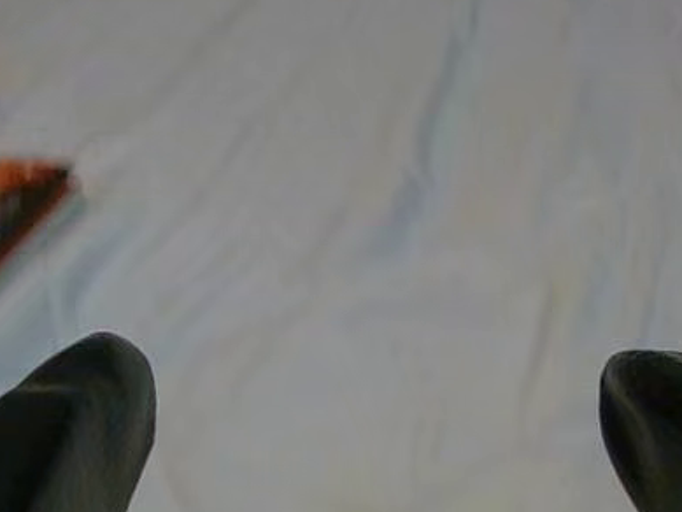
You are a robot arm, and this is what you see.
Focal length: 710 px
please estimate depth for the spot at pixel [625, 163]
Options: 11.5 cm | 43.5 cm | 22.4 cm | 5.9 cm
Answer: 43.5 cm
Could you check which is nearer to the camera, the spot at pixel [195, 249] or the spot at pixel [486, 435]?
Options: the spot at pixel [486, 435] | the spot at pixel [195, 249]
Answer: the spot at pixel [486, 435]
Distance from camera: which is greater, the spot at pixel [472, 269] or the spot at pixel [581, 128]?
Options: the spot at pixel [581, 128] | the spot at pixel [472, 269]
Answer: the spot at pixel [581, 128]
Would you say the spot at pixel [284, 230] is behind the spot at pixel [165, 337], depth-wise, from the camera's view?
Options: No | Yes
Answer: Yes
